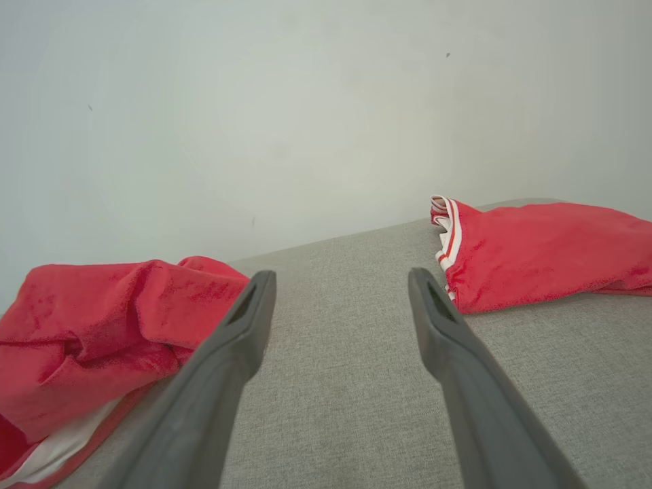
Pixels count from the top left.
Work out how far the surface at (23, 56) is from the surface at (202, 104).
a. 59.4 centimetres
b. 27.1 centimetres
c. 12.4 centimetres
b
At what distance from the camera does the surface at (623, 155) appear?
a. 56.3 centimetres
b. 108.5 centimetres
a
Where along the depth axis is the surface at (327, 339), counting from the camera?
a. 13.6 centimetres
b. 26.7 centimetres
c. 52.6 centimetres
b
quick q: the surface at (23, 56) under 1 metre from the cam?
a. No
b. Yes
b
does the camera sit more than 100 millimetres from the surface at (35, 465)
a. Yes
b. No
a
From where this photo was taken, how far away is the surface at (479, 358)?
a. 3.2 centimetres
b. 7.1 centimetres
b
